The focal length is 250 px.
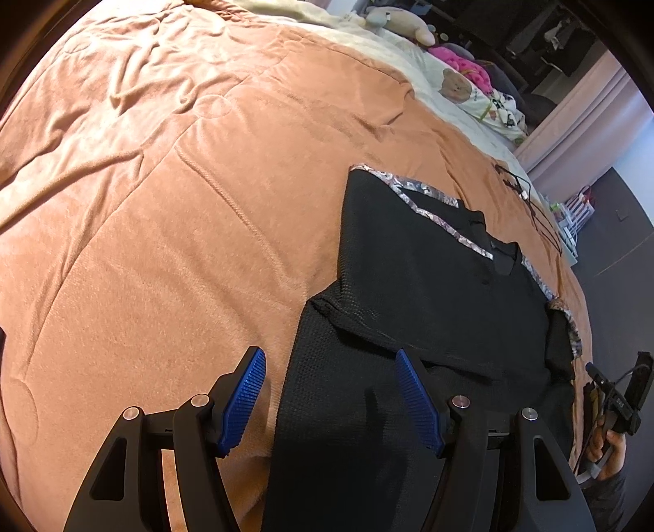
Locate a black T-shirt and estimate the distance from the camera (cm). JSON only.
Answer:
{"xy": [429, 286], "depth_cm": 23.4}

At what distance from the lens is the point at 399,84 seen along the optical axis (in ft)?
1.67

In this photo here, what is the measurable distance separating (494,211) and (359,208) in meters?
0.33

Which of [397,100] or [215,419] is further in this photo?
[397,100]

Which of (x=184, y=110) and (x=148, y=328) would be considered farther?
(x=184, y=110)

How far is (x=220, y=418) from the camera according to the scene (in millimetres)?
65

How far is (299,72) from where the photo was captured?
15.23 inches

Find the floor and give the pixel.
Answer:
(622, 254)

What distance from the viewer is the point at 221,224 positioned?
191 mm

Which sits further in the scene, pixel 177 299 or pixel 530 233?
pixel 530 233

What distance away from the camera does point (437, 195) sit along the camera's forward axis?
0.33m

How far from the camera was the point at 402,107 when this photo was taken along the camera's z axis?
0.47 metres

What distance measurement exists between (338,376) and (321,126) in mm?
298

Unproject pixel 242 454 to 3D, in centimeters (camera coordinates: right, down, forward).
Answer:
(-5.1, 11.1, 11.4)

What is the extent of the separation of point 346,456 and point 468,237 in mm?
308

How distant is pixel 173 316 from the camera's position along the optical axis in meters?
0.14

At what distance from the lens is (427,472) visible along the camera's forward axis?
13.4cm

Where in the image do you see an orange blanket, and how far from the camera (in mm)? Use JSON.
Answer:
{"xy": [161, 204], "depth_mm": 178}

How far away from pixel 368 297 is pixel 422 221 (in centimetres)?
14.5

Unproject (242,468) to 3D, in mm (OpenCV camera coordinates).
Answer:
(-51, 119, 108)
